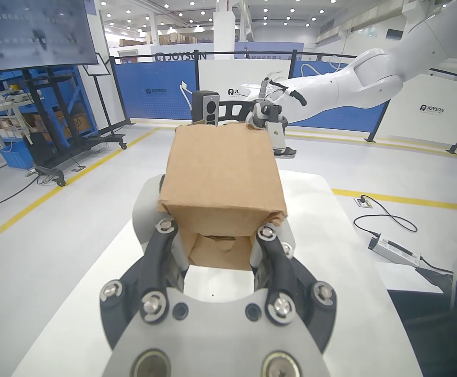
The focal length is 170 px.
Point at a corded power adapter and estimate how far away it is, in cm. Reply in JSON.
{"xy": [391, 250], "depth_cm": 97.6}
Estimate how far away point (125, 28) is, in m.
3.842
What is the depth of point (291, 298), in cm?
6.4
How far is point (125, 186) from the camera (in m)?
1.644
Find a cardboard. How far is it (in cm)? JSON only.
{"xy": [222, 189], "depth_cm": 9.3}
